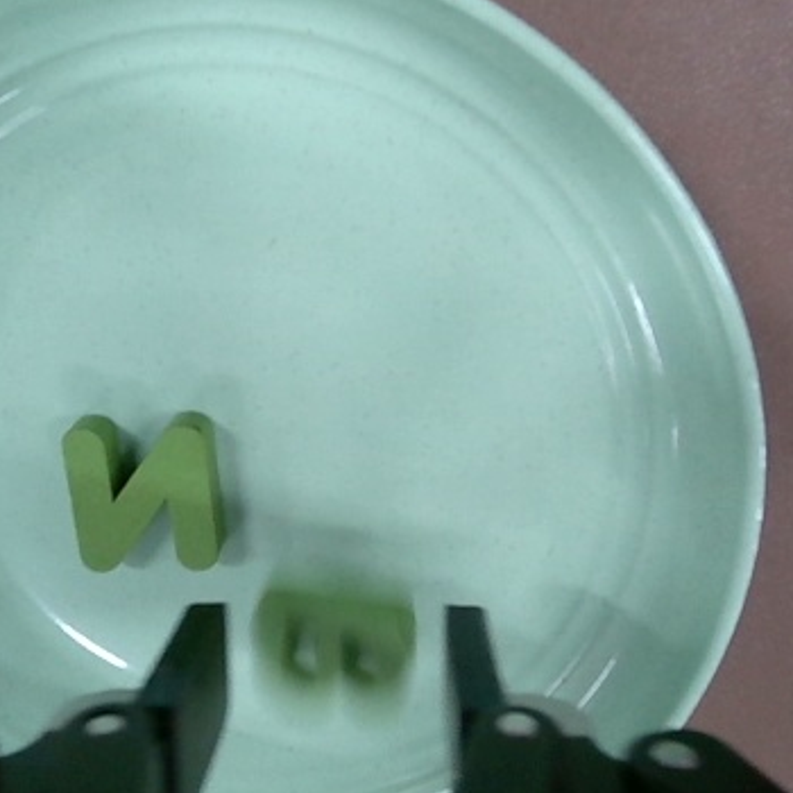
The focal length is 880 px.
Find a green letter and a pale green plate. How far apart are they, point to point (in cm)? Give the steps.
Green letter: pixel (177, 474), depth ~ 17.3 cm
Pale green plate: pixel (248, 173), depth ~ 16.5 cm
Difference across the image ~ 6.0 cm
Depth difference = 17.3 - 16.5 = 0.8 cm
Total distance = sqrt(difference across the image**2 + depth difference**2) = sqrt(6.0**2 + 0.8**2) = 6.1 cm
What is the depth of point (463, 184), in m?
0.16
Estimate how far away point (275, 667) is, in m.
0.19
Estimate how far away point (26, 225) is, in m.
0.17
